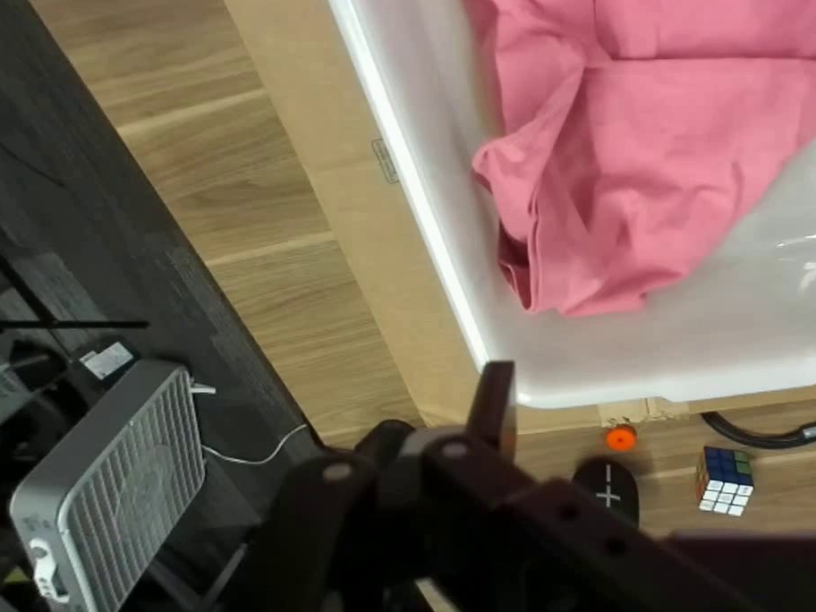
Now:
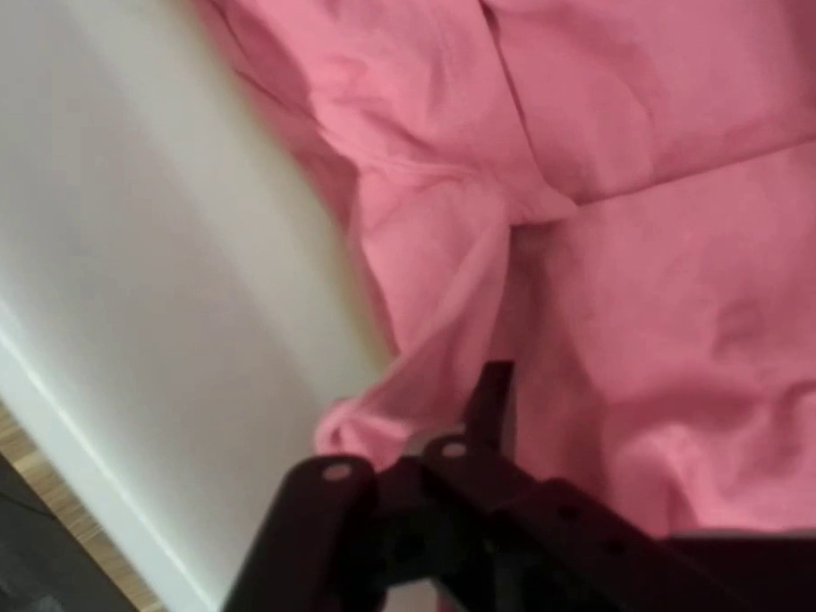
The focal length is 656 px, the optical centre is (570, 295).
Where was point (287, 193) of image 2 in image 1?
[455, 8]
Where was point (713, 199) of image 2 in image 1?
[683, 73]
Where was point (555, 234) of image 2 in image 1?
[596, 74]
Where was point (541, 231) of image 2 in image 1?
[588, 66]
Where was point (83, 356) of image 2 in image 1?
[394, 86]
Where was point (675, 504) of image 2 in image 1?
[620, 227]
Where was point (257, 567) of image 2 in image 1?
on the gripper
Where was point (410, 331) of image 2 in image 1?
[509, 105]
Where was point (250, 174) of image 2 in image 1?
out of view
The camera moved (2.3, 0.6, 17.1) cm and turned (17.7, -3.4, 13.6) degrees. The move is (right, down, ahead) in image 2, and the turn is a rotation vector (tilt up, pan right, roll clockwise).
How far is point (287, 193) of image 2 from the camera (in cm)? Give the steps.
Same point in image 1: (455, 8)
Lens distortion: small
Without the rotation = (455, 8) rotated by (-17.7, 3.4, -13.6) degrees = (466, 254)
Parallax in x = 466 − 287 = 179 px
Pixels from centre = 466 − 570 = -104 px
Depth = (focal length × move right − pixels from centre × move ahead) / parallax = (656 × 2.3 − (-104) × 17.1) / 179 = (1508.8 − (-1778.4)) / 179 = 3287.2 / 179 = 18.4 cm
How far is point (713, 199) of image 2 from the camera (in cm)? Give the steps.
Same point in image 1: (683, 73)
Lens distortion: small
Without the rotation = (683, 73) rotated by (-17.7, 3.4, -13.6) degrees = (686, 257)
Parallax in y = 257 − 199 = 58 px
Pixels from centre = 257 − 295 = -38 px
Depth = (focal length × move down − pixels from centre × move ahead) / parallax = (656 × 0.6 − (-38) × 17.1) / 58 = (393.6 − (-649.8)) / 58 = 1043.4 / 58 = 18.0 cm
